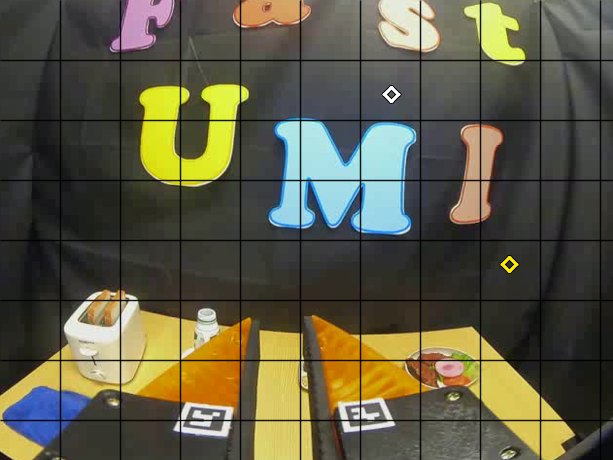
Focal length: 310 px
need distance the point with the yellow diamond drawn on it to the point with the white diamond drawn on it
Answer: Roughly 68.0 centimetres in a straight line.
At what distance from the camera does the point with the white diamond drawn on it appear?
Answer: The camera is 72.0 centimetres from the point with the white diamond drawn on it.
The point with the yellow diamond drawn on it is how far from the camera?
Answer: Maybe 82.0 centimetres.
